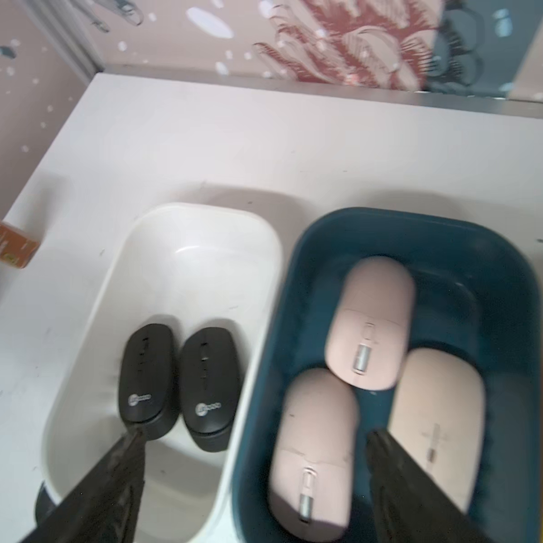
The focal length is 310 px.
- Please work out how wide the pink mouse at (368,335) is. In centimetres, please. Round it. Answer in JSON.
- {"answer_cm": 6}
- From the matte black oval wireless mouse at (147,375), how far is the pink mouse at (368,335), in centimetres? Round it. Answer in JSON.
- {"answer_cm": 20}
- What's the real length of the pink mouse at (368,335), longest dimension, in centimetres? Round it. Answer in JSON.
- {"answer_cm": 10}
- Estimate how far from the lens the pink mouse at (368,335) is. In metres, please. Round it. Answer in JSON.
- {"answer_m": 0.24}
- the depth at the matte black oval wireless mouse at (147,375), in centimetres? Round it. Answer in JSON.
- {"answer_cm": 28}
